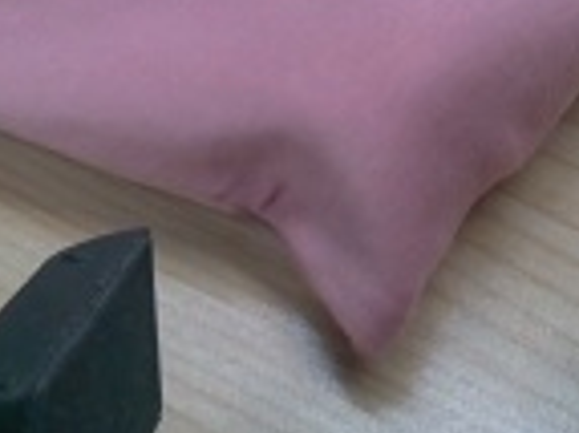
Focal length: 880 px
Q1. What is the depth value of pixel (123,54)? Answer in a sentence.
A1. Its depth is about 11 centimeters.

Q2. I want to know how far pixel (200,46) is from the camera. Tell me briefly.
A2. 12 centimeters or so.

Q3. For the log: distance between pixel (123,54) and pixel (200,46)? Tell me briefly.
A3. ~1 centimeter

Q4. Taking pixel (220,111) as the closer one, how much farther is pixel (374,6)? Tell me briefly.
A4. Around 2 centimeters deeper.

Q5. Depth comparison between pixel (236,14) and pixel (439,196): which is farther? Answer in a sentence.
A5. I think pixel (236,14).

